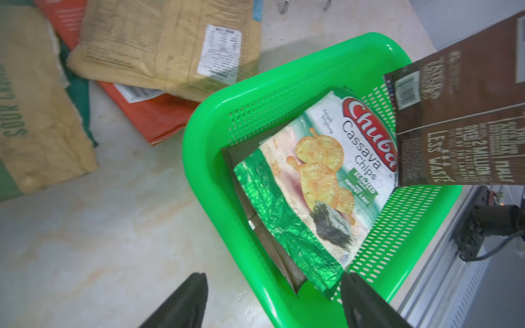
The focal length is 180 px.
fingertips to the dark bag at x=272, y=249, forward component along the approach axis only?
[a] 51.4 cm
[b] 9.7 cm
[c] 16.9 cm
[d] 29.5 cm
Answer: [b] 9.7 cm
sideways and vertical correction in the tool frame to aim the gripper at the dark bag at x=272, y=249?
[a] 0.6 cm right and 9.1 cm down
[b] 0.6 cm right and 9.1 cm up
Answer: [a] 0.6 cm right and 9.1 cm down
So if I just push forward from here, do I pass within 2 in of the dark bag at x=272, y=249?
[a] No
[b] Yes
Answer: [a] No
